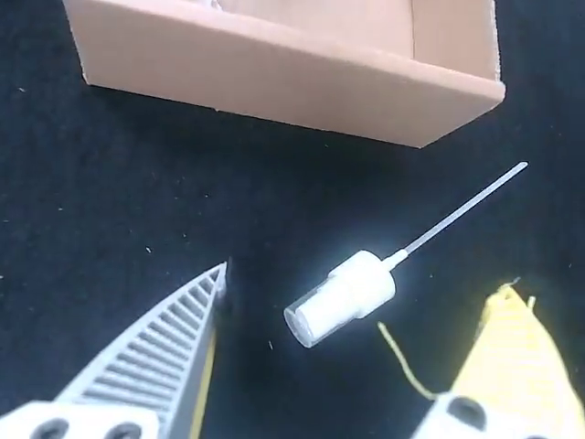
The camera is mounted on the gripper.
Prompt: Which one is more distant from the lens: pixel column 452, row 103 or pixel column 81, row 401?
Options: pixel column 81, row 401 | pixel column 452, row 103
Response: pixel column 452, row 103

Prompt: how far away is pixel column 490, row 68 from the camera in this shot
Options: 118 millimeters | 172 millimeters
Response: 172 millimeters

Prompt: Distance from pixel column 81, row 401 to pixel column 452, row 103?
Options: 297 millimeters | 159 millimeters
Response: 159 millimeters

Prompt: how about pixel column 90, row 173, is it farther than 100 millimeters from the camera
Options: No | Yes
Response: Yes

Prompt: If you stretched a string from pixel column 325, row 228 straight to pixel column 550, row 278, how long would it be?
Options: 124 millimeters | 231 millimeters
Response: 124 millimeters

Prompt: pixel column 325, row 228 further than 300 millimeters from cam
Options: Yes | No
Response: No

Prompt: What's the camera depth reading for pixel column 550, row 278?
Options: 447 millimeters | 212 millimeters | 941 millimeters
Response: 212 millimeters

